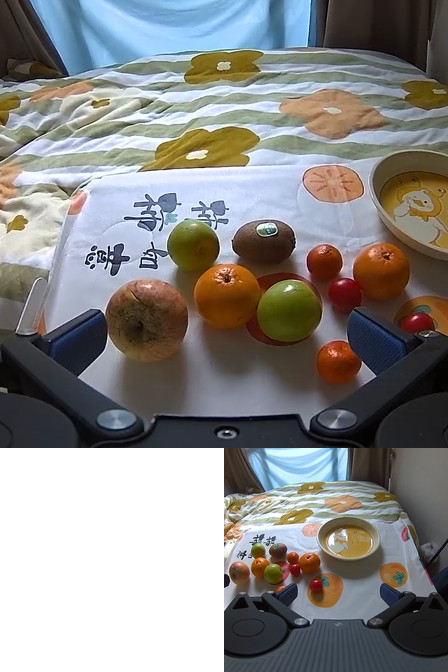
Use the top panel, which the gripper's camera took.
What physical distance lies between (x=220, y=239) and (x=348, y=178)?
0.658 feet

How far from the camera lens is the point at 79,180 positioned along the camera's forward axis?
2.821 ft

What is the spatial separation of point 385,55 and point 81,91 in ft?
3.89

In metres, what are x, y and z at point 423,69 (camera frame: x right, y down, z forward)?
(0.890, -0.693, 1.391)

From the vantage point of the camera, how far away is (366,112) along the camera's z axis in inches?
38.34

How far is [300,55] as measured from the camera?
4.074 feet

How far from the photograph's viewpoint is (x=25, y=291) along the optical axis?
622mm

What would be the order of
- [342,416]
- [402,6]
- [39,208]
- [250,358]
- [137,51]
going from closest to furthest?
[342,416], [250,358], [39,208], [402,6], [137,51]

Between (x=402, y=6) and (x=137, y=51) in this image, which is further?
(x=137, y=51)

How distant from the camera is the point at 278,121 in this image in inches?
37.33

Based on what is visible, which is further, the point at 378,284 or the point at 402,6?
the point at 402,6

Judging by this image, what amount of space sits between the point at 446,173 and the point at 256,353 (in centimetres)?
37.3

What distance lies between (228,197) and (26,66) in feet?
5.01

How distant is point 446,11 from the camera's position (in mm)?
1126

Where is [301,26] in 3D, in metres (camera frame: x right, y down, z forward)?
(0.360, -0.921, 1.542)

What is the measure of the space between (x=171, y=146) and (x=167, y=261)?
57.9 centimetres

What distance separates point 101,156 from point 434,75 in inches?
54.19

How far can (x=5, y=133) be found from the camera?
100.8 cm

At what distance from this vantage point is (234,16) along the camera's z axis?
4.910 ft

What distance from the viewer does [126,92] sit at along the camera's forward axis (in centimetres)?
115.4

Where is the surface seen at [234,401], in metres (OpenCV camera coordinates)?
(0.009, 0.150, 0.290)

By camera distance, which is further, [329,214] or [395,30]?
[395,30]

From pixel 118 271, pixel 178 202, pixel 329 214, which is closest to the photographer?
pixel 118 271
